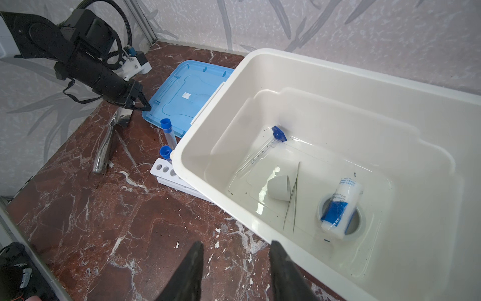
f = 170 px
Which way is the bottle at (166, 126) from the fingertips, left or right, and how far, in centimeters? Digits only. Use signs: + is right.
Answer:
-10.4
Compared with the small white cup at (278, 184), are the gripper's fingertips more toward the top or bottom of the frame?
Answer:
bottom
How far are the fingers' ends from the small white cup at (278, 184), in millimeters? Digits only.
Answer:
235
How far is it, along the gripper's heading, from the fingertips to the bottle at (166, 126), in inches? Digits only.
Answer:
7.7
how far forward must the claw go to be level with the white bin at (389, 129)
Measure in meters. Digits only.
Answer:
0.172
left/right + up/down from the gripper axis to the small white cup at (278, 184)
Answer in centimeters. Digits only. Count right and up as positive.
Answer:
8.4, -10.5
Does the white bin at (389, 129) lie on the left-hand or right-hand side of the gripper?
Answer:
right
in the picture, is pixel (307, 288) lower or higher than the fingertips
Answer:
lower
